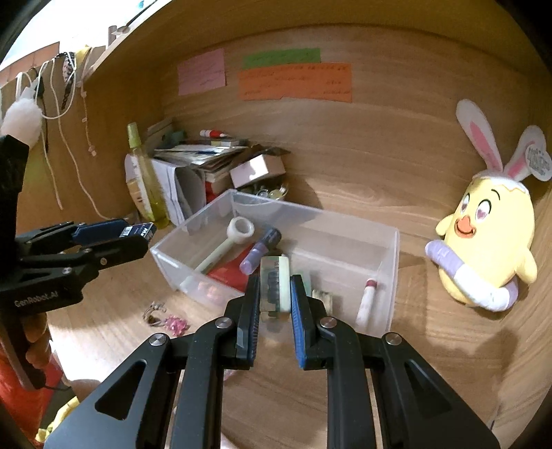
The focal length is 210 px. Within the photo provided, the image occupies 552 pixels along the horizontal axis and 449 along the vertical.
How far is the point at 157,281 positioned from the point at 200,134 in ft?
1.067

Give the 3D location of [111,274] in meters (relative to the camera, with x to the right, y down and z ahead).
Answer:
(-0.283, 0.079, 0.294)

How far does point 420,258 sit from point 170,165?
428mm

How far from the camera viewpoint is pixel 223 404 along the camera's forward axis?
14.9cm

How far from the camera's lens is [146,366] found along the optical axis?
50mm

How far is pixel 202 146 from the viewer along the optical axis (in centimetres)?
34.3

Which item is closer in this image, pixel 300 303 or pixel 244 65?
pixel 300 303

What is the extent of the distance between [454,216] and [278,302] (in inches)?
11.33

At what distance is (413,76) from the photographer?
194mm

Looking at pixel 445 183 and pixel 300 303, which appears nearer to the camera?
pixel 300 303

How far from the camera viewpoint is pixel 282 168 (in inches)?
14.98

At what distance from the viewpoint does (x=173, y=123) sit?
18.08 inches

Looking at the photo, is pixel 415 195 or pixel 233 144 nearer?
pixel 415 195

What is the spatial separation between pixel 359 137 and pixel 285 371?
0.333 m

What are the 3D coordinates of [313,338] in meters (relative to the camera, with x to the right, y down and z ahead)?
(0.016, 0.041, 0.071)

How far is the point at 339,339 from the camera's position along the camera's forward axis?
6.7cm

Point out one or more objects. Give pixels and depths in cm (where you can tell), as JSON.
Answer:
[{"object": "blue box", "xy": [138, 228], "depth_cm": 15.6}, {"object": "folded banknote", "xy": [323, 300]}]

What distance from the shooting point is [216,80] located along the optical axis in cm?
34.6
